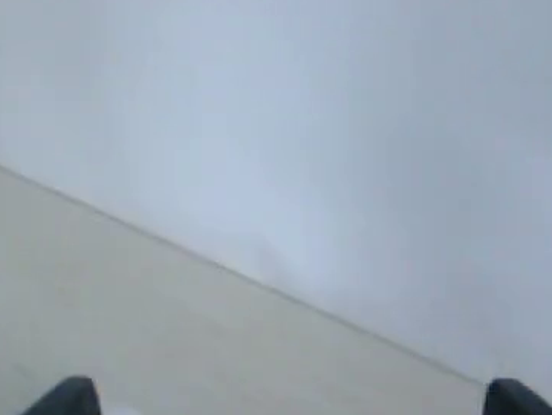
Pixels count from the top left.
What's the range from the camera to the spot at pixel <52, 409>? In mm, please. About 102 millimeters from the camera.
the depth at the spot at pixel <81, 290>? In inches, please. That's 24.1 inches.
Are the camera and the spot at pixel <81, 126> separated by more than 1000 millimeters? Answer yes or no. No
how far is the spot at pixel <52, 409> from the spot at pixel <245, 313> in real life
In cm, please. Somewhere around 44.2 centimeters.
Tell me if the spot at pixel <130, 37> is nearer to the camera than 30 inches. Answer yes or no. Yes
